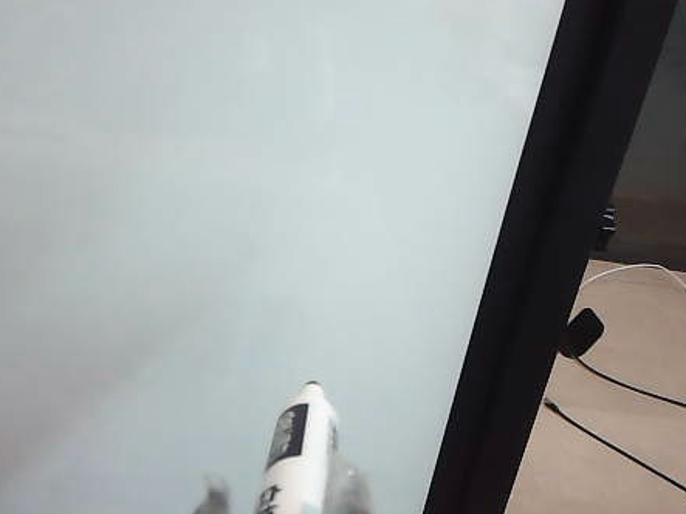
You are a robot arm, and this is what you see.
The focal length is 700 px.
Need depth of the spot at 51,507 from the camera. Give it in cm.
37.1 centimeters
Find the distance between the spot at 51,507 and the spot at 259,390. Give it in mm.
131 millimeters
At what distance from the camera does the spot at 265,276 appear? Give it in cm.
31.4 centimeters
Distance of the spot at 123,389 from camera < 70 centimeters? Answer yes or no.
yes
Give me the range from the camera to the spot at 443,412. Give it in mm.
347 millimeters
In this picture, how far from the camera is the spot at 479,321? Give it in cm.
32.2 centimeters
